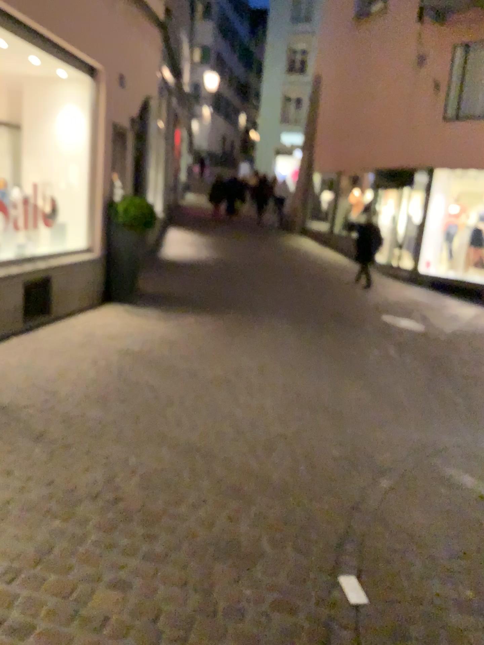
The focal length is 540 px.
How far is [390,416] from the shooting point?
4902 millimetres

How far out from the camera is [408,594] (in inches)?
85.4

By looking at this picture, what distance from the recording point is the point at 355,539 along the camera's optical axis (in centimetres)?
257

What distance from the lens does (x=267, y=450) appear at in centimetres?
348

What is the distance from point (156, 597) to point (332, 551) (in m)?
0.88

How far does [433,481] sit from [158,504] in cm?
192

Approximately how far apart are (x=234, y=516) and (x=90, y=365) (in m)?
2.33

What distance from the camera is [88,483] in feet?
8.55

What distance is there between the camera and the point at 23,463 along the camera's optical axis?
2.69 m

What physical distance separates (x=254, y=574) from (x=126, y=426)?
153 centimetres

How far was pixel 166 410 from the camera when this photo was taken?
3848mm

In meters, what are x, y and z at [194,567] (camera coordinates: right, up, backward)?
(-0.18, -0.99, -2.12)

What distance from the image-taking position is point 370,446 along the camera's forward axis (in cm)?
402

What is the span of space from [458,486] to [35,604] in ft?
8.86

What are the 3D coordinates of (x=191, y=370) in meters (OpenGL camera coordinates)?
(-0.45, -0.50, -4.93)

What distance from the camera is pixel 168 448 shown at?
3217 mm

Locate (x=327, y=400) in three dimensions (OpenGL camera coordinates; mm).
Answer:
(783, -770, -4891)
